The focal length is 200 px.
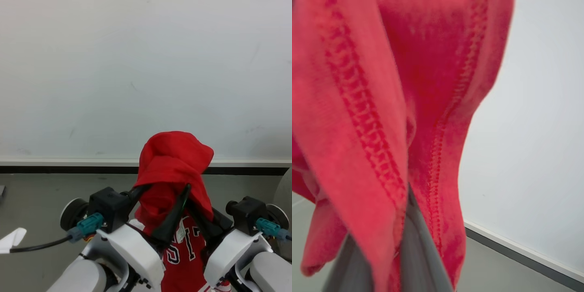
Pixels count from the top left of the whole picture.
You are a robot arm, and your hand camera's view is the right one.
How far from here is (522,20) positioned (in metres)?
0.506

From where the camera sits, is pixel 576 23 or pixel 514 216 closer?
pixel 576 23

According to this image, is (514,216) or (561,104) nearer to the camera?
(561,104)

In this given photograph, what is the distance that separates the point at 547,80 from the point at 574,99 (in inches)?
2.81

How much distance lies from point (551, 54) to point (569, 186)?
0.326 meters

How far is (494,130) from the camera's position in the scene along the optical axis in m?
0.620

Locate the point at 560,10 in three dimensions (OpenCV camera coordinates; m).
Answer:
(0.249, -0.278, 0.470)

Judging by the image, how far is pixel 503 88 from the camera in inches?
22.53

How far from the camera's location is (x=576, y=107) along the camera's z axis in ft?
1.674

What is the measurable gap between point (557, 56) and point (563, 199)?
35.5 cm

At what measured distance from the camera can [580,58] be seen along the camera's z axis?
0.480 meters

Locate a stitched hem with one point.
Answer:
[360, 121]

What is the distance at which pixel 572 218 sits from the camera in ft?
1.924

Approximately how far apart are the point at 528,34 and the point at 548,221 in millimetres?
495

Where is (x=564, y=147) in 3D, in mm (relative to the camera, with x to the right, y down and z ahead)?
(303, 6, 548)

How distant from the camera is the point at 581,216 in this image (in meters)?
0.575

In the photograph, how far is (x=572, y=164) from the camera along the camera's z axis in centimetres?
54.9
